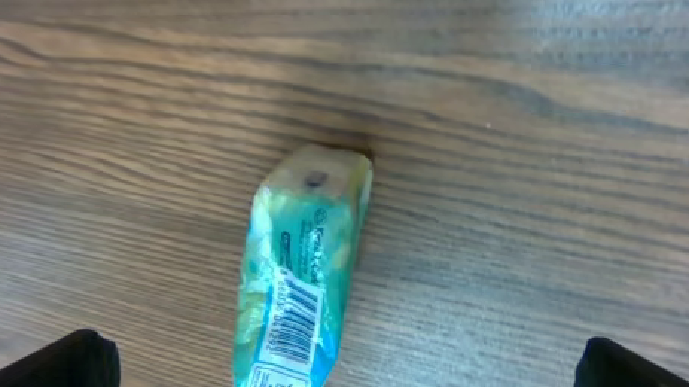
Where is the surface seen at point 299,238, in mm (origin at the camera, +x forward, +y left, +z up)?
(131, 12, -12)

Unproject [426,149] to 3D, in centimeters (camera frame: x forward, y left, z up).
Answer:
(16.6, -2.8, 1.5)

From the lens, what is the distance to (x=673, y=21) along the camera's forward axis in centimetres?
13.7

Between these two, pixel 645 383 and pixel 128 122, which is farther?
pixel 128 122

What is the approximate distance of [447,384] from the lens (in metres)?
0.19

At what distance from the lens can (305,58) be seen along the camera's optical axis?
168 mm

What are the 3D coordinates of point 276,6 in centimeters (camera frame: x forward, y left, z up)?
(16.6, 2.4, 6.4)

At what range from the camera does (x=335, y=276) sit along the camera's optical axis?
135 mm

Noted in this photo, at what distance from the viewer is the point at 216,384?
22.1 cm

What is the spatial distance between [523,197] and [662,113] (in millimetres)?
47

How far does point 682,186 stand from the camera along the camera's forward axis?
5.83 inches

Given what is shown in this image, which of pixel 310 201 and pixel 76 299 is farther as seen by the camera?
pixel 76 299

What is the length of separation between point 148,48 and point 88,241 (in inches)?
3.71

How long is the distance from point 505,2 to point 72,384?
0.484ft

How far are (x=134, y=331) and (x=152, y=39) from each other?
0.13m

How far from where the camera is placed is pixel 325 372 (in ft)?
0.47

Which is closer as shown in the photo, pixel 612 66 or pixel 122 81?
pixel 612 66

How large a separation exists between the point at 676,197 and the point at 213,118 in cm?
16.0

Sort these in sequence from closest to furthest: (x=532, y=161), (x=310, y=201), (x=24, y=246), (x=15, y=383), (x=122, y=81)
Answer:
1. (x=15, y=383)
2. (x=310, y=201)
3. (x=532, y=161)
4. (x=122, y=81)
5. (x=24, y=246)

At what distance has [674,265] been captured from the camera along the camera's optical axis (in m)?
0.15

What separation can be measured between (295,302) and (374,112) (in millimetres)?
70

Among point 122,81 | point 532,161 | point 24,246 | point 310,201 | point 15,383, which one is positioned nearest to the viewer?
point 15,383

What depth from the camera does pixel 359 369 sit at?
198 mm
